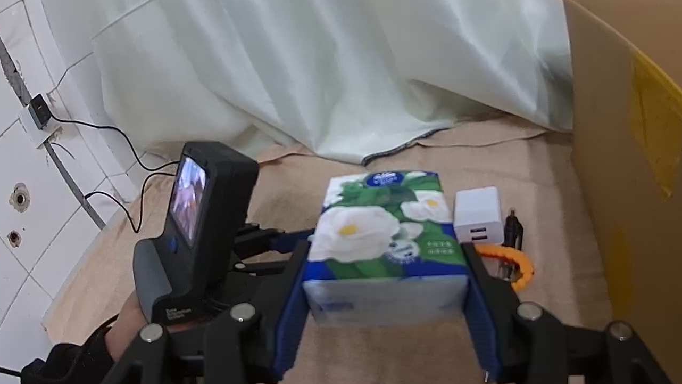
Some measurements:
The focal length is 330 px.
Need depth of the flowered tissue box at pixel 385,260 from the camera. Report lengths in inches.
4.0
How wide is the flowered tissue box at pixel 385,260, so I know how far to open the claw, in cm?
5.1
